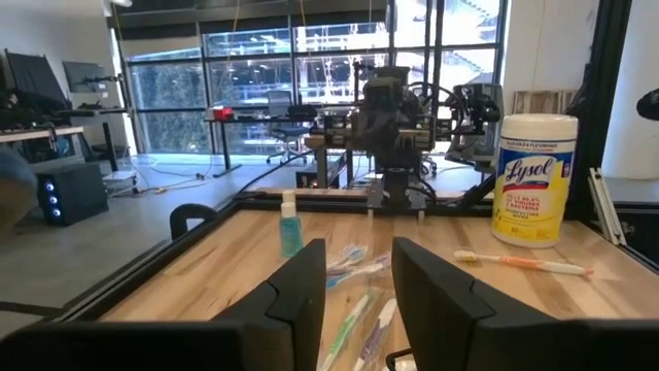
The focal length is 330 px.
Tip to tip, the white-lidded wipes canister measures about 21.2 centimeters.
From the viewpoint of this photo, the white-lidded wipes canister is 50.4 centimeters away.
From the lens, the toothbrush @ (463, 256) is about 51.9 centimeters away.
